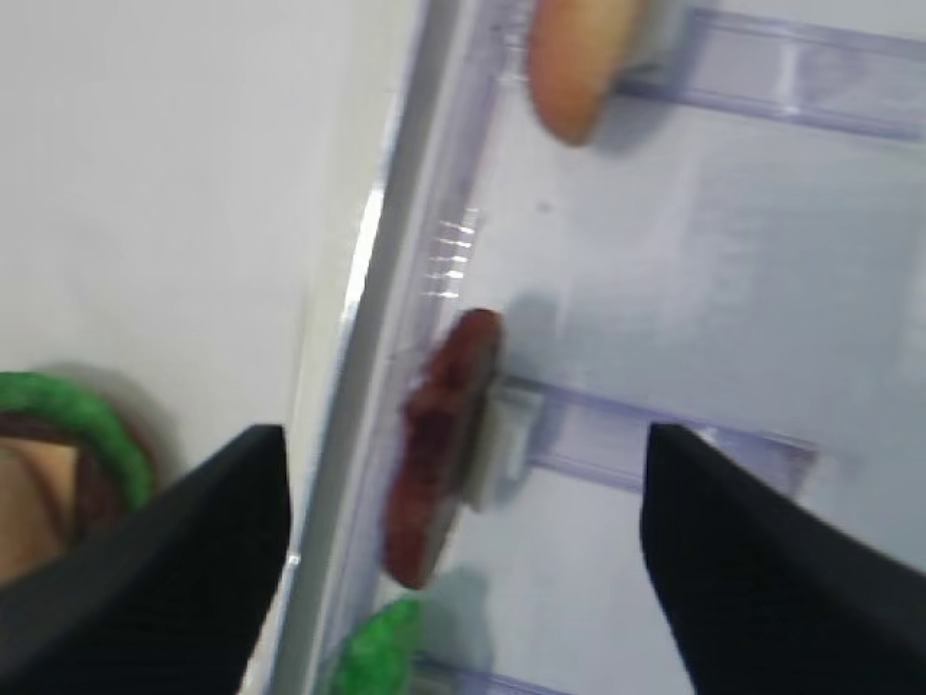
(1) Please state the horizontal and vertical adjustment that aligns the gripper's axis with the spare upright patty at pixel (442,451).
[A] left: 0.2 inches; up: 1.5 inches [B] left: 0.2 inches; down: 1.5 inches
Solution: [B] left: 0.2 inches; down: 1.5 inches
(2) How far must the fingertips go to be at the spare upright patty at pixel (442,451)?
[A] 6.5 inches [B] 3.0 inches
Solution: [B] 3.0 inches
